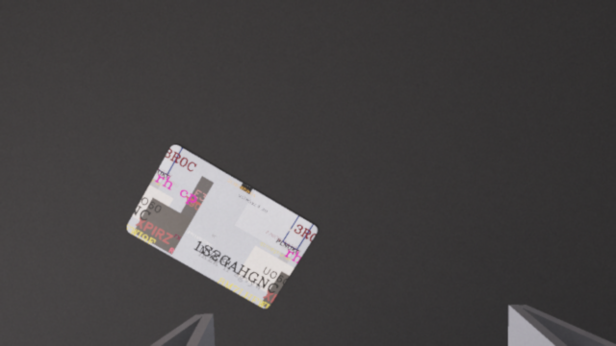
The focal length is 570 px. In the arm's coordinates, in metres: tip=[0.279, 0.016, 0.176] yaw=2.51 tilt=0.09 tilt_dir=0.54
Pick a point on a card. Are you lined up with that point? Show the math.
Card: pixel (220, 227)
Going straight down, the gripper lands at: (339, 164)
Gap right in the picture ≈ -0.062 m
Gap up in the picture ≈ -0.032 m
Picture right, in the arm's axes = (cos(yaw), sin(yaw)) = (cos(2.51), sin(2.51)) = (-0.807, 0.590)
Picture up, in the arm's axes = (-sin(yaw), cos(yaw)) = (-0.590, -0.807)
Move = gap right × picture right + gap up × picture up = -0.062 × (-0.807, 0.590) + (-0.032) × (-0.590, -0.807) = (0.069, -0.011) m
New position = tip + move = (0.279, 0.016) + (0.069, -0.011) = (0.348, 0.005) m
Length of the move = √(0.069² + (-0.011)²) = 0.070 m
Lined up (within 0.02 m)? 0.070 ≥ 0.02, so no
